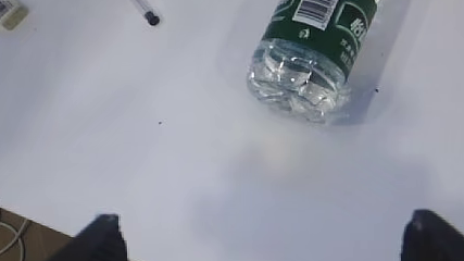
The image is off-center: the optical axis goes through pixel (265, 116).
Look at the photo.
Taking the point where the gripper's fingers meet when closed as the origin, give the x, y, z location of the bottle in m along the camera axes, x right, y down, z forward.

[0.025, -0.061, 0.192]

